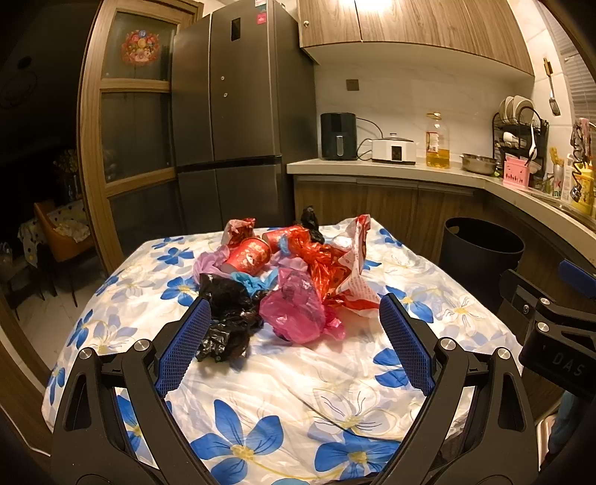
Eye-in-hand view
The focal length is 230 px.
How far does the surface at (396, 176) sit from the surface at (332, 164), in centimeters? 30.1cm
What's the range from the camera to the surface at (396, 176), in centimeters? About 91.8cm from the camera.
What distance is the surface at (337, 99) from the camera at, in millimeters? It's roughly 1356mm from the lens.
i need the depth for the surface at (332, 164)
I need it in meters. I'd say 1.008m.
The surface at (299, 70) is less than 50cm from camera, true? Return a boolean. False
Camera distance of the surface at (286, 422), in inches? It's about 6.7in away.
